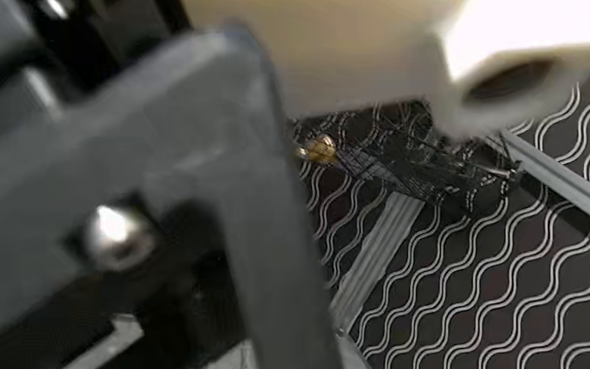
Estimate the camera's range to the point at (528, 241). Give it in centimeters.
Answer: 67.1 cm
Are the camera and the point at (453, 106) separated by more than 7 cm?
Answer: Yes
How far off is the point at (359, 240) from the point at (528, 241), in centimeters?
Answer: 27.3 cm
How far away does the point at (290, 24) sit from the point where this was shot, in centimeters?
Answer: 9.7 cm
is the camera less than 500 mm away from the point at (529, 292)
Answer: No
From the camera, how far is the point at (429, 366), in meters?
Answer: 0.743 m
